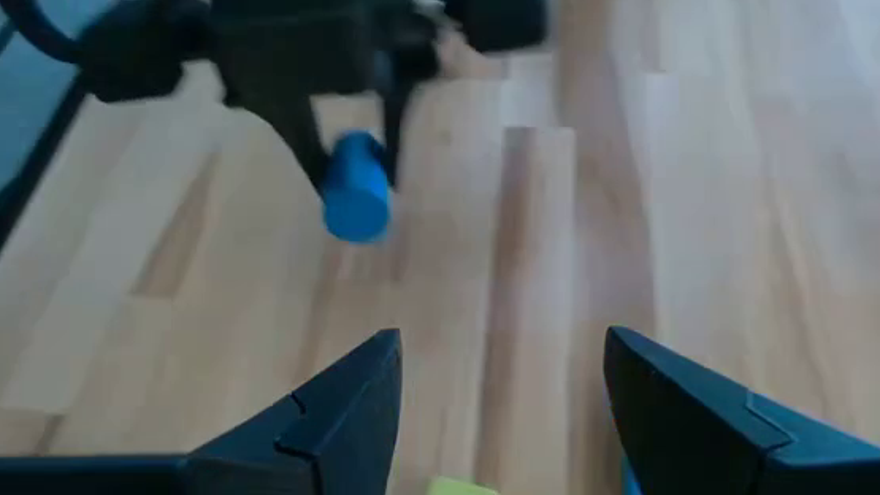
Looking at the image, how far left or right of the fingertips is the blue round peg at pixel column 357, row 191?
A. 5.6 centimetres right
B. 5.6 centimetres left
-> B
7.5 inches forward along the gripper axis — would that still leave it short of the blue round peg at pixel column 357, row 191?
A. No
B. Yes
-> A
